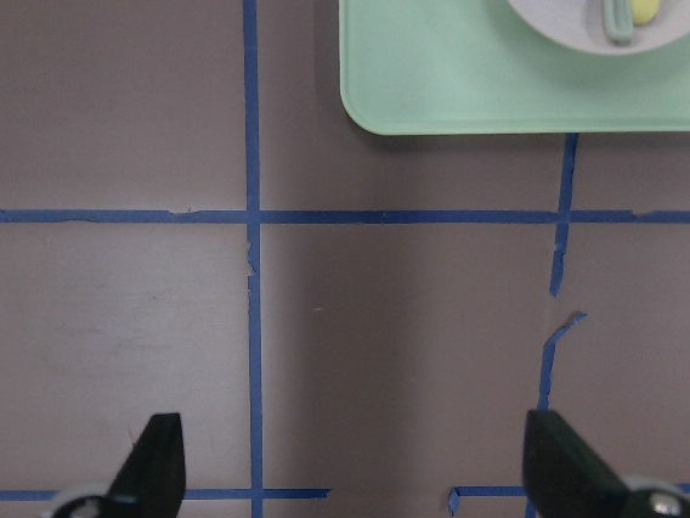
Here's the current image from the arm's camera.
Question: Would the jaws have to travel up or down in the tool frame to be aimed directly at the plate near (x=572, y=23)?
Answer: up

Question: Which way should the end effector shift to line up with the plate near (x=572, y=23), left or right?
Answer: right

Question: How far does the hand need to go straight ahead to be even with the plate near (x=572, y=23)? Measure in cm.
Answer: 28.6

